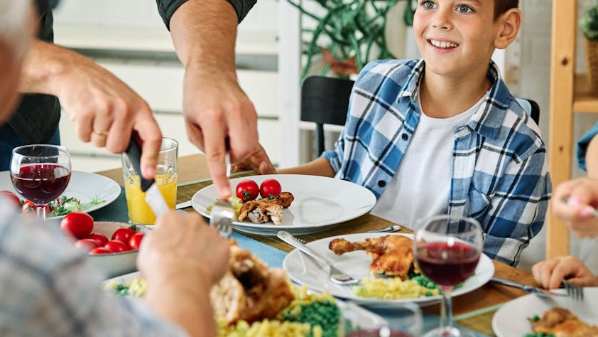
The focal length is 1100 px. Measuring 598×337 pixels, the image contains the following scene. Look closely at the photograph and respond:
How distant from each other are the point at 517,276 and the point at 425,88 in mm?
744

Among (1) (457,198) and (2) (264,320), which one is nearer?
(2) (264,320)

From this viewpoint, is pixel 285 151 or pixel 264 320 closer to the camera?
pixel 264 320

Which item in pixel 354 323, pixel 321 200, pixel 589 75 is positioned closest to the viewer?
pixel 354 323

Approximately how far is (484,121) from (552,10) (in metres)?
1.33

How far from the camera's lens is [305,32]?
3723 millimetres

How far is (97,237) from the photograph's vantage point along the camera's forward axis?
5.92 ft

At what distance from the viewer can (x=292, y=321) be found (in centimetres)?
149

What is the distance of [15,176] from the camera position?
1.88 meters

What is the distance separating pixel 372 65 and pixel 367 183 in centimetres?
32

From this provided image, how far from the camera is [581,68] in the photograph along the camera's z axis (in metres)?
3.61

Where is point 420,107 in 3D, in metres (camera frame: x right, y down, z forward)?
(0.26, -0.13, 2.38)

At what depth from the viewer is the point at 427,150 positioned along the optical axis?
233 cm

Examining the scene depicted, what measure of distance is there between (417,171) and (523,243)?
0.96 feet

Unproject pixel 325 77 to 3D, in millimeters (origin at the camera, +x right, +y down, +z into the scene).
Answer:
(67, -229, 2763)

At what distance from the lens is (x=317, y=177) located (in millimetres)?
2170

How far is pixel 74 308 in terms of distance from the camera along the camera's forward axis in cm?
88

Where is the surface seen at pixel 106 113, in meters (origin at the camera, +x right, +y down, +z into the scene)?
(-0.29, -0.08, 1.69)

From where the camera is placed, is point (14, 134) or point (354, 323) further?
point (14, 134)

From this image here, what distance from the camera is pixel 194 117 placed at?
6.17ft

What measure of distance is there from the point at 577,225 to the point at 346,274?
0.37m

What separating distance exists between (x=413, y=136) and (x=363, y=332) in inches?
46.8

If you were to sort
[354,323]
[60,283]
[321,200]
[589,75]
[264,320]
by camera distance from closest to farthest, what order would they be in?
1. [60,283]
2. [354,323]
3. [264,320]
4. [321,200]
5. [589,75]
